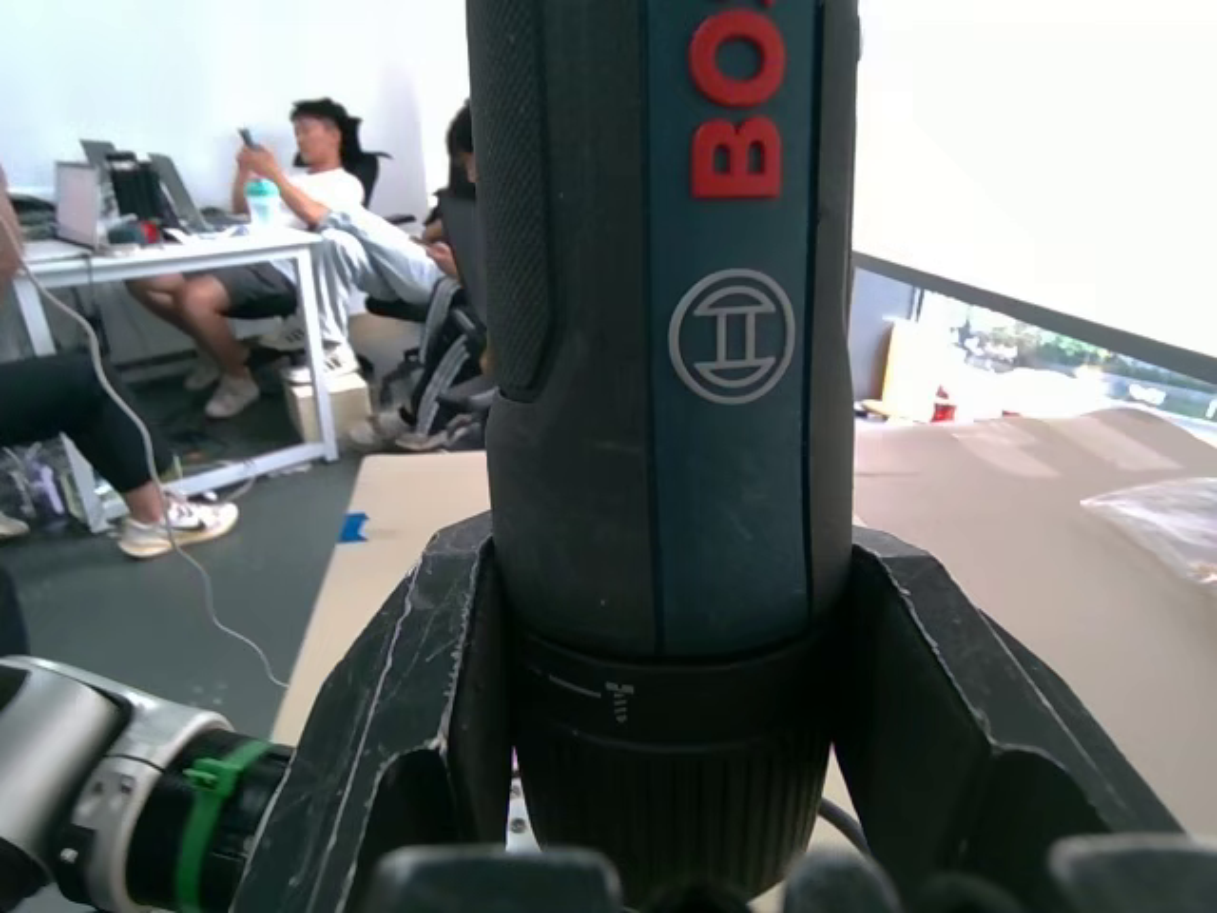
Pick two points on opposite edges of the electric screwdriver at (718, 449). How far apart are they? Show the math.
True size ≈ 3.5 cm
Edges: (487, 449), (850, 449)
Apparent size = 850 - 487 = 363 px
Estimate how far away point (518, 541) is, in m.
0.074
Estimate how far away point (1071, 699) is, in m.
0.060
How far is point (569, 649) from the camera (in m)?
0.073
